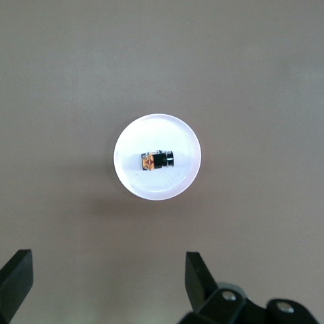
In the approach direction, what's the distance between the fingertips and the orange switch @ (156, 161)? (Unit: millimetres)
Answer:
384 mm.
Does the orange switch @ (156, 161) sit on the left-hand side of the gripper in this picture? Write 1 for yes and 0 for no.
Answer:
0
